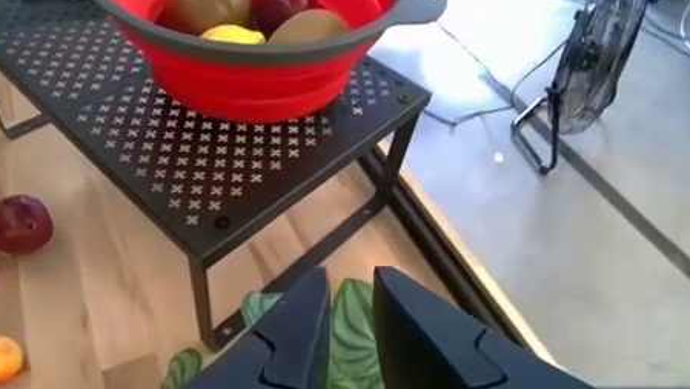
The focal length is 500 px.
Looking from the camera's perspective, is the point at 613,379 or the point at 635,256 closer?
the point at 613,379

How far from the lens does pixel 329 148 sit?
0.325 metres

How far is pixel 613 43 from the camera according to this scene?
1.730 metres

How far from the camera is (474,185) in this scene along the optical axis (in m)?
1.736

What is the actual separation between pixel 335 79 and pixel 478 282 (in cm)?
21.7

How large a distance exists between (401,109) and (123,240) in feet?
0.835

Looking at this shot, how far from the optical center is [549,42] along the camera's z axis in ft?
8.111

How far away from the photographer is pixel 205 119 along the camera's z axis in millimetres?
325

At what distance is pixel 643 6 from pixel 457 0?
1.068 m

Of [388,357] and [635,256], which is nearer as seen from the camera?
[388,357]

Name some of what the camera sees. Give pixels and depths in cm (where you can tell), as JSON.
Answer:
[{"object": "lemon", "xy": [232, 34]}, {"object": "black mesh stand", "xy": [117, 122]}, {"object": "red bowl", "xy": [255, 14], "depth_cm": 36.1}]

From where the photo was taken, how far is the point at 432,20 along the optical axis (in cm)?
29.0

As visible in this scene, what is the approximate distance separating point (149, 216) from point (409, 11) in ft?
0.622

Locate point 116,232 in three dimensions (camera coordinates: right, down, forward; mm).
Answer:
(-197, 33, 414)

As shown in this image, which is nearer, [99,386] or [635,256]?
[99,386]

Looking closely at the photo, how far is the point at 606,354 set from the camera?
4.538 ft

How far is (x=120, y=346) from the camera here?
352mm

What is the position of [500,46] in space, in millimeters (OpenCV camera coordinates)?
(721, -690, 2379)
